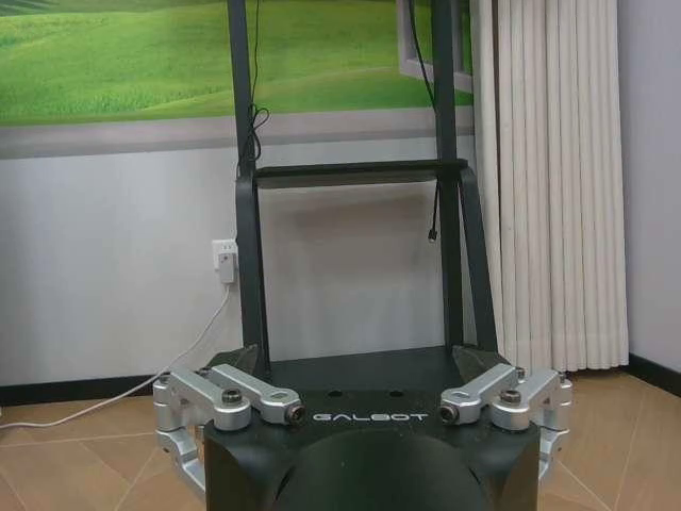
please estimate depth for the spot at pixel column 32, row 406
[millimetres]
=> The spot at pixel column 32, row 406 appears at a camera distance of 1150 mm.
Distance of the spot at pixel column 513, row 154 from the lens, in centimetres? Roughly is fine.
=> The spot at pixel column 513, row 154 has a depth from the camera of 107 cm.
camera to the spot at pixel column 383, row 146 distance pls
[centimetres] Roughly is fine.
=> The spot at pixel column 383, row 146 sits 118 cm from the camera.
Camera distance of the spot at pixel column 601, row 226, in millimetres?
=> Measured from the camera, the spot at pixel column 601, row 226 is 1092 mm away.
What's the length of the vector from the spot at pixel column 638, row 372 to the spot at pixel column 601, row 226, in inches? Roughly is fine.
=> A straight line from the spot at pixel column 638, row 372 to the spot at pixel column 601, row 226 would be 16 in long.
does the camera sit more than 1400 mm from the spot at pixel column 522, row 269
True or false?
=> false
